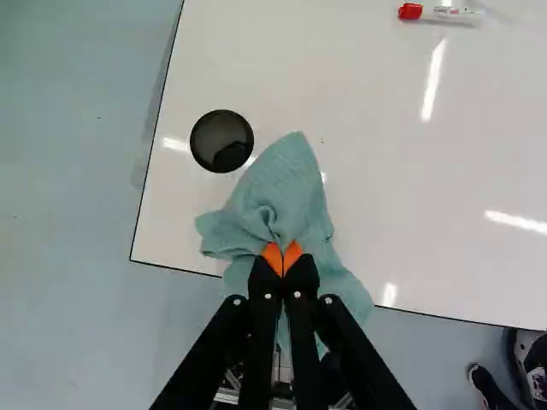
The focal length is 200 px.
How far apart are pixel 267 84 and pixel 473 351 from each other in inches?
61.35

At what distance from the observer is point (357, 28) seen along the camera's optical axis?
0.290m

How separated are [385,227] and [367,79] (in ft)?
0.693

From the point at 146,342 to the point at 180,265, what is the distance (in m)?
1.104

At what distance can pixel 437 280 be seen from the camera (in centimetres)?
28.2

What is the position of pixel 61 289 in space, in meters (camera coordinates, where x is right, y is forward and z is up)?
(-1.163, 1.053, -0.408)

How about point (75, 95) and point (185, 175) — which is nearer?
point (185, 175)

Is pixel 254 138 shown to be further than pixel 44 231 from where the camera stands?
No

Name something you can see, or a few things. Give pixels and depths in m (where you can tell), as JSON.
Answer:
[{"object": "towel", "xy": [287, 188]}, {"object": "round black disc", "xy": [220, 141], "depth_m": 0.289}, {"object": "red-capped marker", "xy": [439, 13], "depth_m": 0.274}]

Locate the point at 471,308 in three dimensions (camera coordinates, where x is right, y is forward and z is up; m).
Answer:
(0.265, 0.278, -0.135)

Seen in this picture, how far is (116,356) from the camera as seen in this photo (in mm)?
1038

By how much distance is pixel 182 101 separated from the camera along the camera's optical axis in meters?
0.293

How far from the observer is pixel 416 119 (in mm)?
287

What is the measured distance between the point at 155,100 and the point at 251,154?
1.140 m

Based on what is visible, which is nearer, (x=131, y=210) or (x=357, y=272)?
(x=357, y=272)

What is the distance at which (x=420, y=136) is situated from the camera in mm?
286

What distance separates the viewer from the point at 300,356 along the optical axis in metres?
0.093

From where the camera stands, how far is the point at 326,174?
0.288 metres
